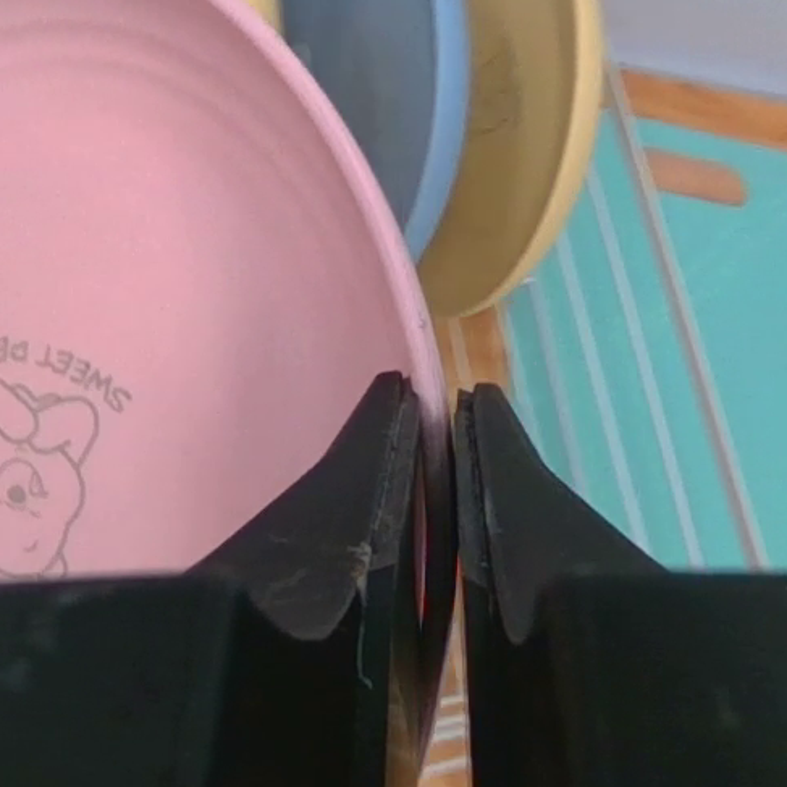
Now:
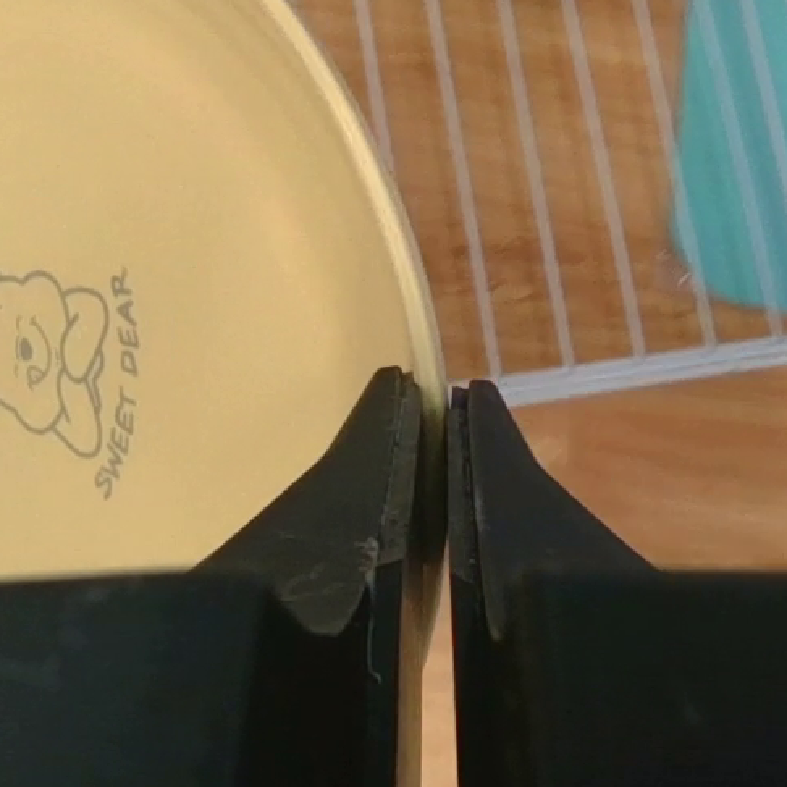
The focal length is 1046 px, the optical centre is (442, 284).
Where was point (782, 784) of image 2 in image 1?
on the gripper
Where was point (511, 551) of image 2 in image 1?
on the gripper
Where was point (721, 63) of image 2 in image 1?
[540, 395]
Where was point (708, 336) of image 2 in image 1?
hidden
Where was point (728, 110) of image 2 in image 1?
[549, 438]
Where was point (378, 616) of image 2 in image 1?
on the gripper
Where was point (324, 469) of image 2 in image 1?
on the gripper
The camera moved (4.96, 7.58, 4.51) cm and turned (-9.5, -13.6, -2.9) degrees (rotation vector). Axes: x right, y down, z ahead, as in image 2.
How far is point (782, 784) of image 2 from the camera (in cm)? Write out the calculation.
In image 1: it moves with the camera, so can't triangulate
Estimated depth ≈ 3.0 cm
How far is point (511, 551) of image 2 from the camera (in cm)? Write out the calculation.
In image 1: it moves with the camera, so can't triangulate
Estimated depth ≈ 8.5 cm
